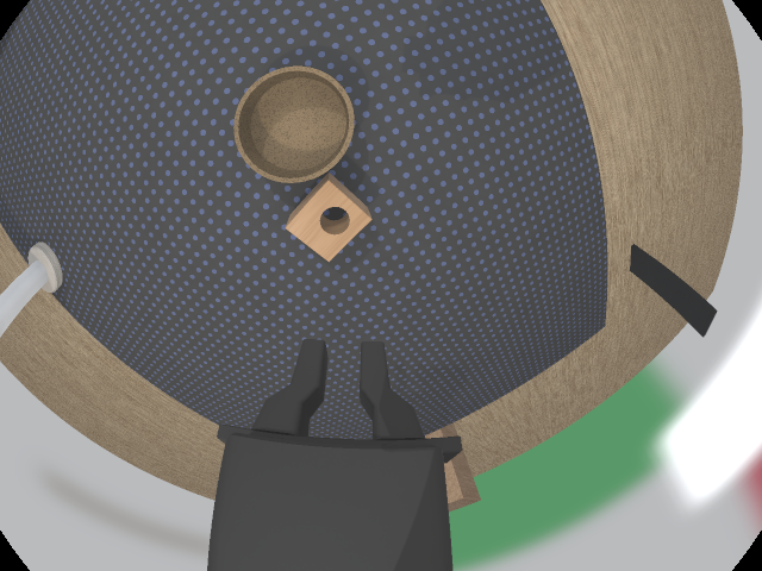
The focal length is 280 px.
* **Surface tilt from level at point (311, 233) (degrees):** 0°
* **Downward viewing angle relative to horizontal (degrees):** 55°
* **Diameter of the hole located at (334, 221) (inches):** 1 inch
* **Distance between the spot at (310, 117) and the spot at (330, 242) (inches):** 5 inches
